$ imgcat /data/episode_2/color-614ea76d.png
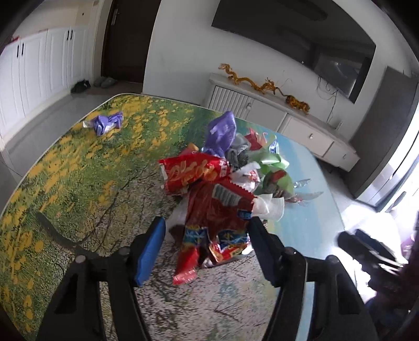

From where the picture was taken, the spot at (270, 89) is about 1102 mm away.
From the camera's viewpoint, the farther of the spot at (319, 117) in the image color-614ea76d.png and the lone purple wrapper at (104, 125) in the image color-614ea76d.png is the spot at (319, 117) in the image color-614ea76d.png.
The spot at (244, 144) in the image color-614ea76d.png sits 224 mm from the camera.
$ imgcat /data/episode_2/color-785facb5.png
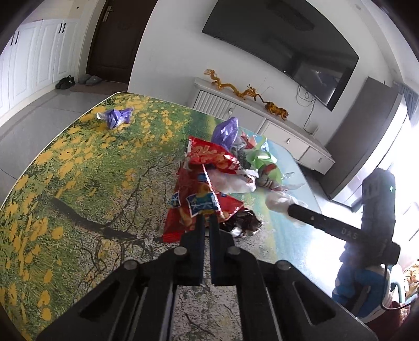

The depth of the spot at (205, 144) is 218 mm.
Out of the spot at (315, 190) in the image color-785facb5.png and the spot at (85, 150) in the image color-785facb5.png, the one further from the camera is the spot at (315, 190) in the image color-785facb5.png.
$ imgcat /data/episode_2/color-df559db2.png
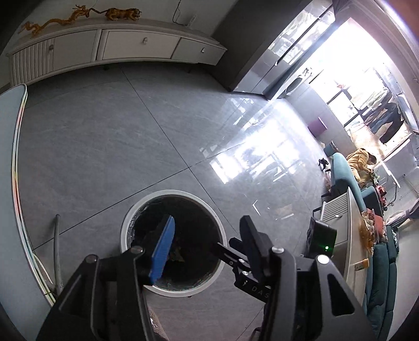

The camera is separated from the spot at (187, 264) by 443 mm.
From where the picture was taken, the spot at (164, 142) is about 779 mm away.
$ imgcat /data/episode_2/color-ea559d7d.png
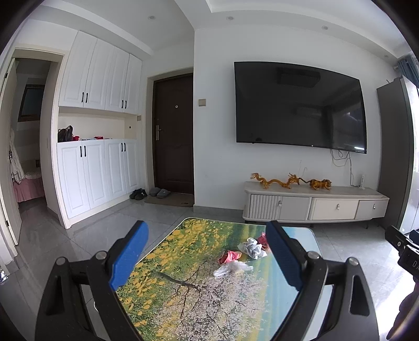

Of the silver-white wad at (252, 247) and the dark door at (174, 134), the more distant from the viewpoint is the dark door.
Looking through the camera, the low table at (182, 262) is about 443 mm away.
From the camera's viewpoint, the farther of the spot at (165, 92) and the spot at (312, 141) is the spot at (165, 92).
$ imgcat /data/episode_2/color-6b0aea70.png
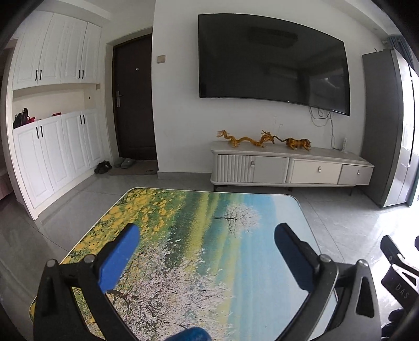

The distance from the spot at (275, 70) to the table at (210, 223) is 1384 mm.
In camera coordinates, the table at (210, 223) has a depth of 390 mm.
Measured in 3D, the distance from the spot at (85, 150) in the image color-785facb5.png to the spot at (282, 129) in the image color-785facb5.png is 1427 mm.
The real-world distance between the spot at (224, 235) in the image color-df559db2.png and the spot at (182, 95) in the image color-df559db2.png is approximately 1027 mm.
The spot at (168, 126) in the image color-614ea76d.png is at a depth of 293 mm.
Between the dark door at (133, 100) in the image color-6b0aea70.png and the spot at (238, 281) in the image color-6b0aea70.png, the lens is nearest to the spot at (238, 281) in the image color-6b0aea70.png.
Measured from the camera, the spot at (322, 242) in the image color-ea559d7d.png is 1091 mm away.
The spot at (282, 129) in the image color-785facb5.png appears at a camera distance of 1273 mm.
